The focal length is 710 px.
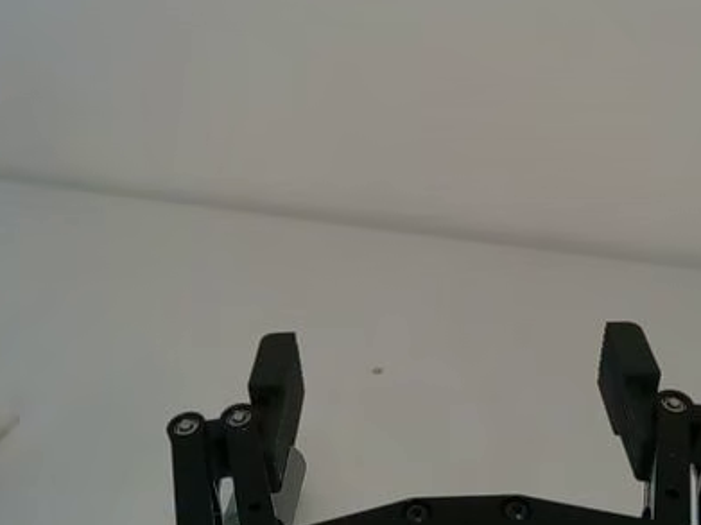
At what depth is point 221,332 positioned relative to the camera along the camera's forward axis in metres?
0.425

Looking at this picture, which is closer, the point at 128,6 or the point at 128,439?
the point at 128,439

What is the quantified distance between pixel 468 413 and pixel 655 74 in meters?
0.226

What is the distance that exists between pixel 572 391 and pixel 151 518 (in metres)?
0.214

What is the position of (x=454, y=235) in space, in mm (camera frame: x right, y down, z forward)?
(77, -20, 511)

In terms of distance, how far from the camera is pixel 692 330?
1.310 ft

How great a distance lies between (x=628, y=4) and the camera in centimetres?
38.1

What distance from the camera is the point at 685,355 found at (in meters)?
0.380

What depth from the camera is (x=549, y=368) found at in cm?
38.2

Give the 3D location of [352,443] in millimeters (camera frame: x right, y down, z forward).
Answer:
(1, 88, 343)

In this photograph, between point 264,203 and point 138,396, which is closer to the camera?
point 138,396

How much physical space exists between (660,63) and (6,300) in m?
0.425

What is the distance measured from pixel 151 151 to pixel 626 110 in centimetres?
34.9

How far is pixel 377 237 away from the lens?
505mm

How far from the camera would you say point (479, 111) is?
0.449 metres

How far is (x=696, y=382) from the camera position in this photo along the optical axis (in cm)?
36.0

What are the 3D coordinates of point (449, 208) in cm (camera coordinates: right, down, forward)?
(7.1, -3.8, 49.9)

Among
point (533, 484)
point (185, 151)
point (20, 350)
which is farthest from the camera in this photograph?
point (185, 151)

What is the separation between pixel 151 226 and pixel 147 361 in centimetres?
15.4

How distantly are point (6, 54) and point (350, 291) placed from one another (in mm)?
326

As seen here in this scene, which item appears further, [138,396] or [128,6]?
[128,6]

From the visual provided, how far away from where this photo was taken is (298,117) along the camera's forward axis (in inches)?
19.54

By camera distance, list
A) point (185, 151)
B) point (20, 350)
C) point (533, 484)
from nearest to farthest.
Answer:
point (533, 484), point (20, 350), point (185, 151)
